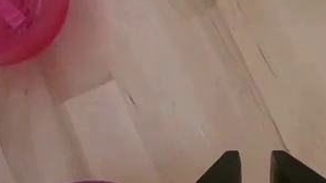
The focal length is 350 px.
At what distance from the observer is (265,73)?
0.839 ft

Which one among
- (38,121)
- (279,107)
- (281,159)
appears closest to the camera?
(281,159)

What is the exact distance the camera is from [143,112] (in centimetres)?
26.3

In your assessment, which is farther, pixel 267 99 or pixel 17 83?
pixel 17 83

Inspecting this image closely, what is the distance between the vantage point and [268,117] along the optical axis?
25.0 centimetres

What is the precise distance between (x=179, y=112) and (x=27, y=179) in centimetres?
11.6

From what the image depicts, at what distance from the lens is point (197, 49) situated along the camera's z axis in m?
0.266

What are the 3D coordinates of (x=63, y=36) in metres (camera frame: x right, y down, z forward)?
(-0.072, -0.041, 0.281)

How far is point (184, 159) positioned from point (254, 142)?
0.171 feet

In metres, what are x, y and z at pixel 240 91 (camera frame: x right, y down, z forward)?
(0.058, 0.000, 0.256)

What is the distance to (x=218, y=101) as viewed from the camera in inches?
10.13

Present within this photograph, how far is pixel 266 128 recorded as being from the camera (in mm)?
249

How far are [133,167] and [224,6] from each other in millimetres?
138

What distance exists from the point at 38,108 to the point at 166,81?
9.4 cm

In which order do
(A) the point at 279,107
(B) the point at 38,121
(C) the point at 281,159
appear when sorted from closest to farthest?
(C) the point at 281,159
(A) the point at 279,107
(B) the point at 38,121

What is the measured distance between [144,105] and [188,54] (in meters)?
0.049

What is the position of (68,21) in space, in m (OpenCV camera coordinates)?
(-0.069, -0.052, 0.283)

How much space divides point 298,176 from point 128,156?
0.189 metres

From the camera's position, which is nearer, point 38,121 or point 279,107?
point 279,107

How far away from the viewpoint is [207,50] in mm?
265

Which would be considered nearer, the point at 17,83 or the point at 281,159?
the point at 281,159

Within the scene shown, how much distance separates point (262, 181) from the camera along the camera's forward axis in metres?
0.244

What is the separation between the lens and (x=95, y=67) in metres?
0.274
